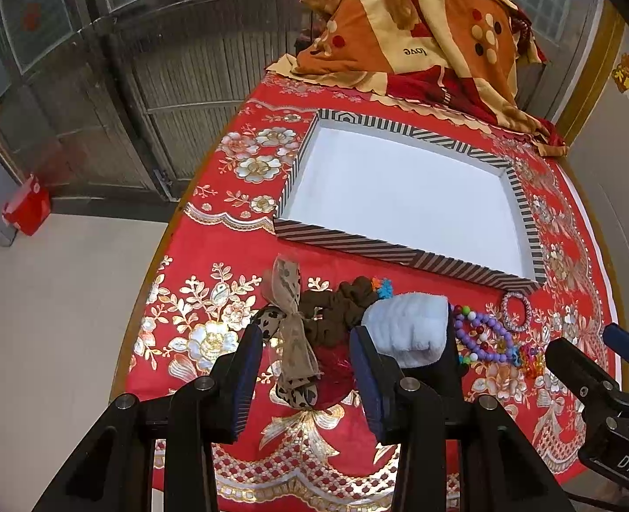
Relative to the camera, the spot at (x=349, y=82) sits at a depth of 477mm.
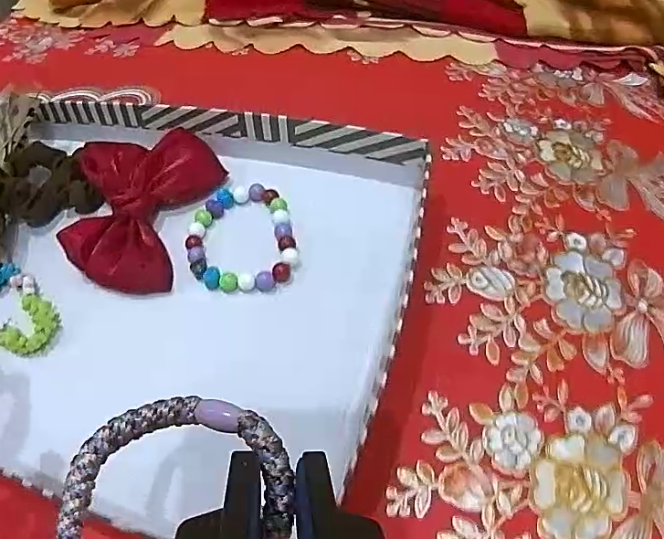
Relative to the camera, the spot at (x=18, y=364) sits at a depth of 261mm.
